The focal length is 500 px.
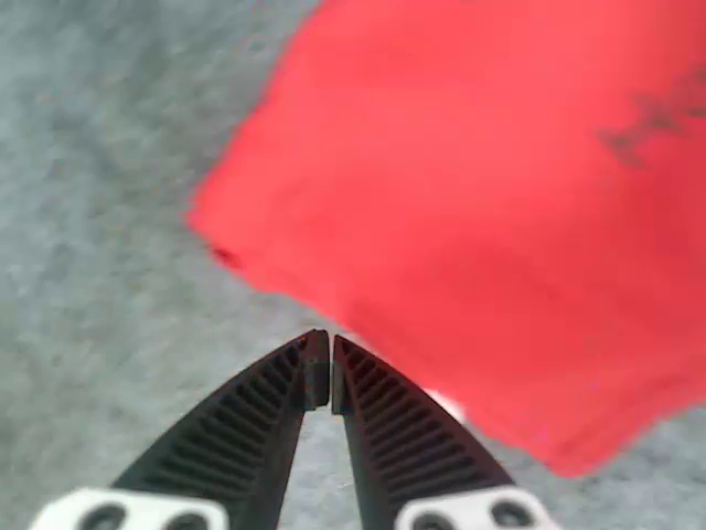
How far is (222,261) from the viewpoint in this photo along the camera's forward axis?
0.18 metres

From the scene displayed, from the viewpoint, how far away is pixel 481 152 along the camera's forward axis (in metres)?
0.16

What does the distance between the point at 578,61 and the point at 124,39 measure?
136 mm

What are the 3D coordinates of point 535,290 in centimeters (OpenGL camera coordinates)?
(6.2, -0.9, -17.9)

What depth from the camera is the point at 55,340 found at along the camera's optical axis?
0.19 m

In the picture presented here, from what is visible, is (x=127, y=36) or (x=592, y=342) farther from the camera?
(x=592, y=342)

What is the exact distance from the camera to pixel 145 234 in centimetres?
17.5

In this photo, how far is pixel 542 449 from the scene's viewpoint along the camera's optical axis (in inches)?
8.09

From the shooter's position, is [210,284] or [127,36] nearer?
[127,36]

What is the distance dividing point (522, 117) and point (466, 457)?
11.0cm

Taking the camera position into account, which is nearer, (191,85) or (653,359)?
(191,85)

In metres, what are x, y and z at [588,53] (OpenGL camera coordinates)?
(0.067, 0.063, -0.149)

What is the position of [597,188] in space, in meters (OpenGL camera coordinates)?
(0.077, 0.026, -0.165)

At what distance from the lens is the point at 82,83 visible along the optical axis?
0.507ft

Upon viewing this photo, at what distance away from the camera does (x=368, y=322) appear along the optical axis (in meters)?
0.18

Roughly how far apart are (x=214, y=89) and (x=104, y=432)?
14.9cm

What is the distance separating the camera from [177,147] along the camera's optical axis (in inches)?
6.38

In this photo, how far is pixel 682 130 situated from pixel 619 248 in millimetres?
41

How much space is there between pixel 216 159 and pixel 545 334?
0.433ft

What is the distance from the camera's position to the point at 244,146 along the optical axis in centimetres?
16.0

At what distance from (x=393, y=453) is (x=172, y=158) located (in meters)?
0.12
